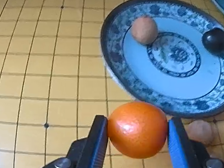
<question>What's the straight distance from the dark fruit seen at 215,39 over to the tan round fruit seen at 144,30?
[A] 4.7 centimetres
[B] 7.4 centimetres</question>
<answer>[B]</answer>
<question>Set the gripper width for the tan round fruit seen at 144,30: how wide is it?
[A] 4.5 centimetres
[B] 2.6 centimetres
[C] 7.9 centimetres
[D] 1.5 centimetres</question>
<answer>[B]</answer>
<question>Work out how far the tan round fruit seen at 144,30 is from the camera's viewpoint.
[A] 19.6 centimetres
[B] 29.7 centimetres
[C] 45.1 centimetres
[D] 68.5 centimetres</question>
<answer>[A]</answer>
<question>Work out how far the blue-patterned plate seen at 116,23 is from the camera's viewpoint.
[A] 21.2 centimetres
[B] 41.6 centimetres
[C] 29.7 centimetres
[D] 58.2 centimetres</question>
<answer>[A]</answer>
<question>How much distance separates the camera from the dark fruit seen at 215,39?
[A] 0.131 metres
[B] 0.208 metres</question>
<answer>[B]</answer>
